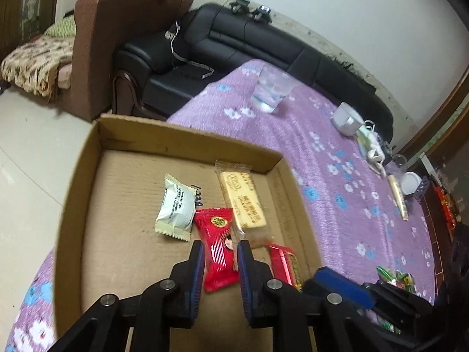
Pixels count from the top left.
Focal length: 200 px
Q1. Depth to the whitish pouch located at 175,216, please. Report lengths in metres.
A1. 0.140 metres

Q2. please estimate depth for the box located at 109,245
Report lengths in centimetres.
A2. 12.0 centimetres

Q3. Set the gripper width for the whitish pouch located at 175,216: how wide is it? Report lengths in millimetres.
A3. 26 millimetres

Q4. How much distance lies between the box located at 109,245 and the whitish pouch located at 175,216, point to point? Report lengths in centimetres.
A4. 5.3 centimetres

